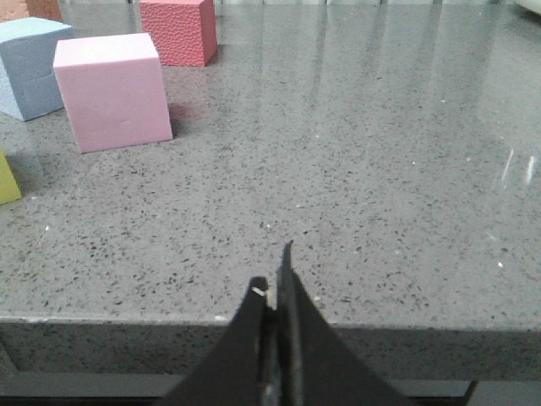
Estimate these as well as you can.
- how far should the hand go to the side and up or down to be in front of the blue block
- For a straight-on approach to the blue block, shift the end effector 18.7 cm to the left and 3.3 cm up.
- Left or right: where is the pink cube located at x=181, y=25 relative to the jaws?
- The lateral correction needed for the pink cube located at x=181, y=25 is to the left.
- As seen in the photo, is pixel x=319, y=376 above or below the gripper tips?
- Pixel x=319, y=376 appears below the gripper tips in the photo.
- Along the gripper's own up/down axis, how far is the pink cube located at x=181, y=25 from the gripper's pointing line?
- According to the wrist camera, the pink cube located at x=181, y=25 sits relative to the claw's center line at 8.0 cm up.
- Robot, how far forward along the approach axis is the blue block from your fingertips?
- Counting only the direction the gripper points, the blue block is ahead of the jaw tips by 22.9 cm.
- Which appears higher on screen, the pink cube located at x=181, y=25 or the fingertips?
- In the frame, the pink cube located at x=181, y=25 appears higher than the fingertips.
